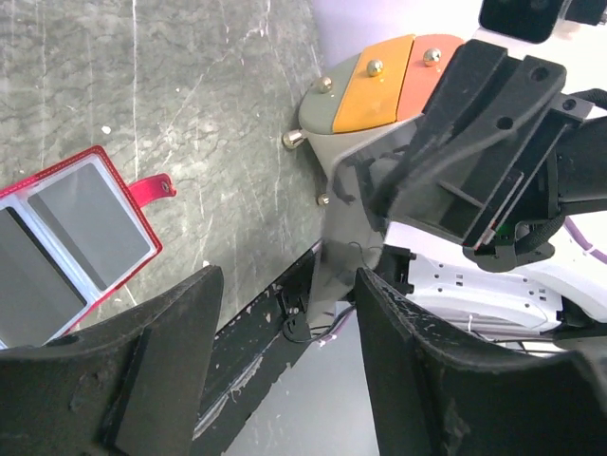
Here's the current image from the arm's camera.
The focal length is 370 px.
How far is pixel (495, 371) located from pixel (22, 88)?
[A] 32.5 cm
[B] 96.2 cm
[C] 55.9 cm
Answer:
[A]
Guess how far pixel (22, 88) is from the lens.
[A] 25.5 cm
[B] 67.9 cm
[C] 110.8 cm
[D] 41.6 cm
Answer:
[A]
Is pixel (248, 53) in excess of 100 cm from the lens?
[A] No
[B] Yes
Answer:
[A]
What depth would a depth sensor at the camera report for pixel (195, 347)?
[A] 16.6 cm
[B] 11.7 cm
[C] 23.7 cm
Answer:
[B]
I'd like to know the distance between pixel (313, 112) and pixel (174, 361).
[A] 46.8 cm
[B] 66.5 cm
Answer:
[A]
